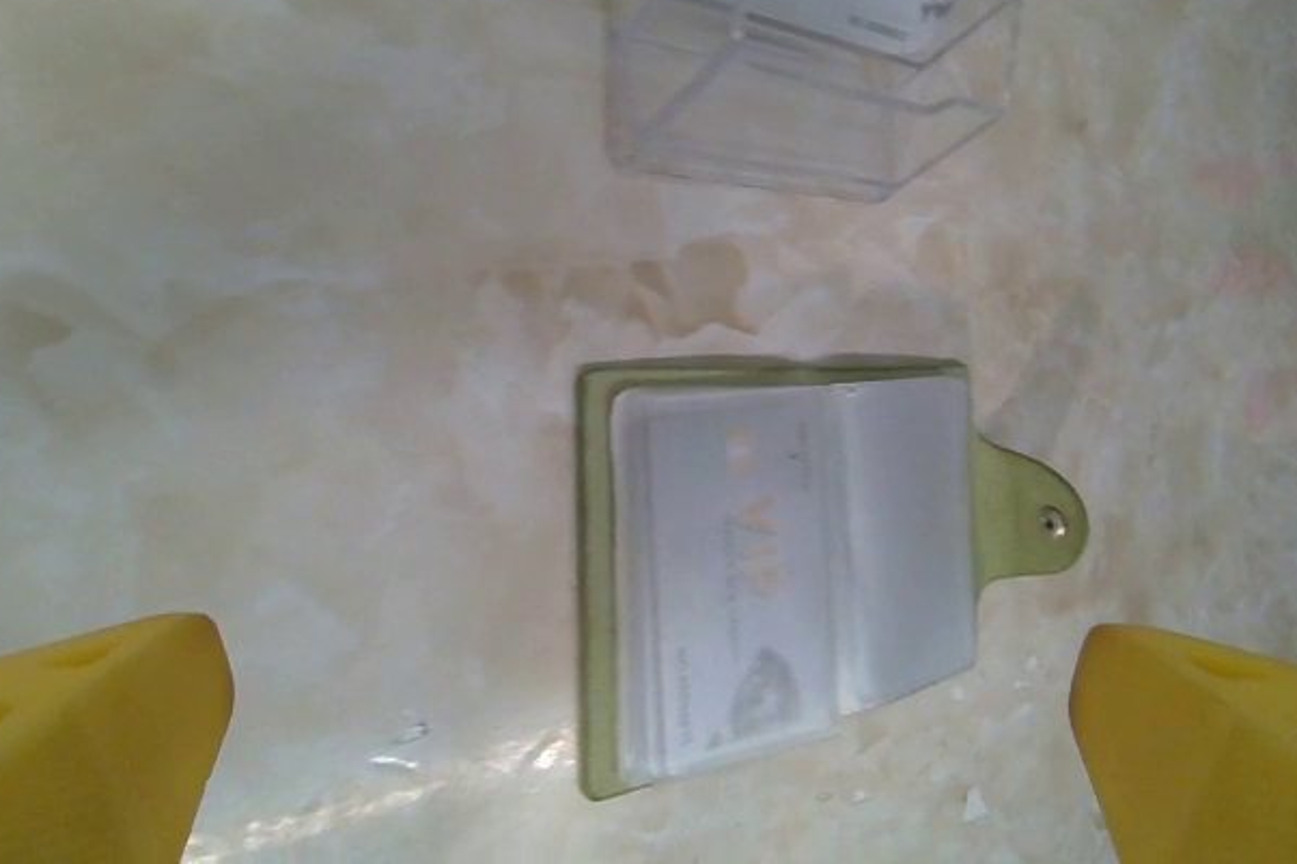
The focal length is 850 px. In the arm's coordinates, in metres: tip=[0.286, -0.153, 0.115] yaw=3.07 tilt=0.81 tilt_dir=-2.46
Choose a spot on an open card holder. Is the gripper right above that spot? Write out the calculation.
Open card holder: pixel (776, 563)
Where the gripper would land: (349, 545)
Gap right in the picture ≈ 0.110 m
Gap up in the picture ≈ -0.012 m
Picture right, in the arm's axes = (cos(yaw), sin(yaw)) = (cos(3.07), sin(3.07)) = (-0.997, 0.072)
Picture up, in the arm's axes = (-sin(yaw), cos(yaw)) = (-0.072, -0.997)
Move = gap right × picture right + gap up × picture up = 0.110 × (-0.997, 0.072) + (-0.012) × (-0.072, -0.997) = (-0.109, 0.020) m
New position = tip + move = (0.286, -0.153) + (-0.109, 0.020) = (0.177, -0.133) m
Length of the move = √((-0.109)² + 0.020²) = 0.111 m
Lined up (within 0.02 m)? 0.111 ≥ 0.02, so no
